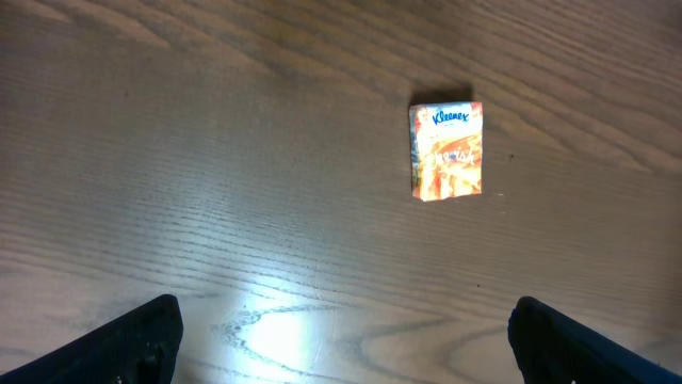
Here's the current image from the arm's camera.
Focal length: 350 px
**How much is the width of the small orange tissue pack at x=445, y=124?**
About 5.7 cm

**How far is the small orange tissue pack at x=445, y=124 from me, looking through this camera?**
About 26.1 cm

